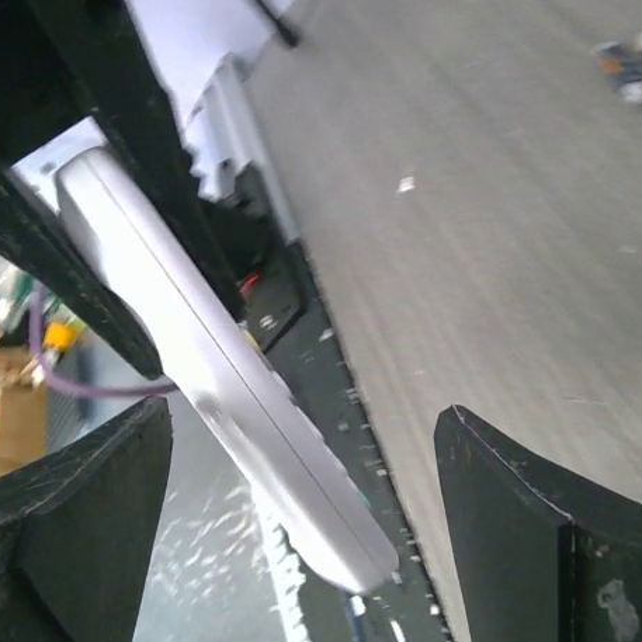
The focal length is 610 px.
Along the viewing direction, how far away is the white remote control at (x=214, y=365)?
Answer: 137 mm
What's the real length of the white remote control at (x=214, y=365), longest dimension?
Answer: 121 mm
